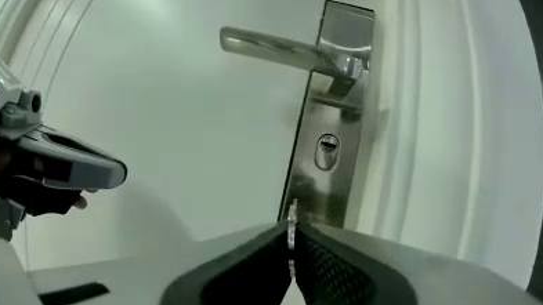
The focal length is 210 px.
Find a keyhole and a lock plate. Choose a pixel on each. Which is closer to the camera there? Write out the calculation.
Keyhole: pixel (325, 146), depth: about 21.4 cm
Lock plate: pixel (346, 26), depth: about 24.9 cm
Depths: 21.4 < 24.9
Closer: keyhole
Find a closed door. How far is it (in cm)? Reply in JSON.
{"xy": [125, 82], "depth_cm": 23.3}
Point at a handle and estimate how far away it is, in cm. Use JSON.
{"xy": [278, 47], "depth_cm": 17.2}
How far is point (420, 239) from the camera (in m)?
0.167
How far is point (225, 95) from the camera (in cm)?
23.7
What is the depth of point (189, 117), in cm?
23.1
